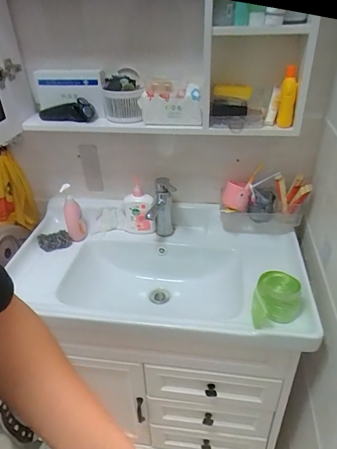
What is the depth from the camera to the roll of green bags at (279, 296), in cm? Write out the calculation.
Opposite edges: (276, 270), (276, 323)
True span across the view ≈ 12.3 cm
Apparent span = 323 - 270 = 53 px
Focal length ≈ 350 px
Depth = focal length · true span / apparent span = 350 · 12.3 / 53 = 81.2 cm
